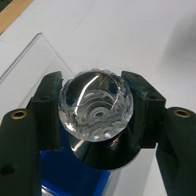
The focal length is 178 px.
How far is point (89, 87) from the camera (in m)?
0.094
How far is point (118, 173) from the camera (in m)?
0.189
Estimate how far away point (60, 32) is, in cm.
33.3
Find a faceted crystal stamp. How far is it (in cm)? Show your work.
Position in the image: (96, 105)
Opposite edges: (59, 105), (133, 105)
Apparent size = 133 - 59 = 74 px
True size: about 3.8 cm
Depth = focal length * true size / apparent size = 178 * 3.8 / 74 = 9.1 cm
